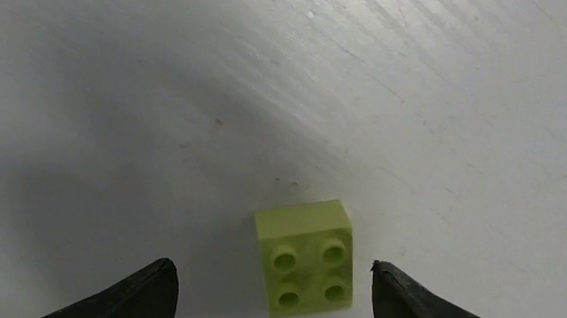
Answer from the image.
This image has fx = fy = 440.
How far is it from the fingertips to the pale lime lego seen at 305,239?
Close to 16 millimetres.
